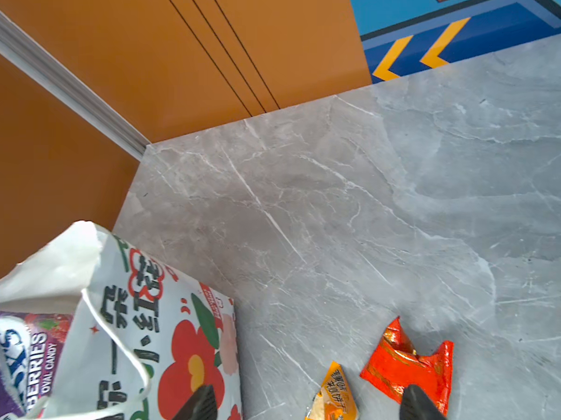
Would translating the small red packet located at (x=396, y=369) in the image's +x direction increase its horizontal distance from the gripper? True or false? True.
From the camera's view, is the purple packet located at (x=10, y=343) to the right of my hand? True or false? False.
